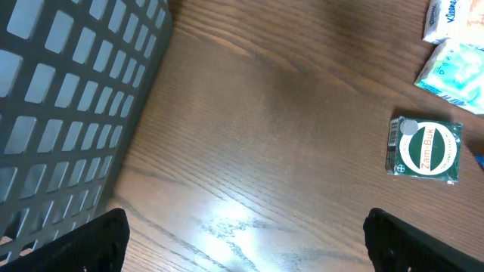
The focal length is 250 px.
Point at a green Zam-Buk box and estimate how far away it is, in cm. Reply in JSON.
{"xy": [424, 140], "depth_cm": 25.6}
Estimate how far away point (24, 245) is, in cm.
19.1
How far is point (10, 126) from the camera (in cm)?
14.7
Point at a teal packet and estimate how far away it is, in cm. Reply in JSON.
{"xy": [451, 76], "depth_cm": 25.2}
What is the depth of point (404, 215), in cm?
27.7
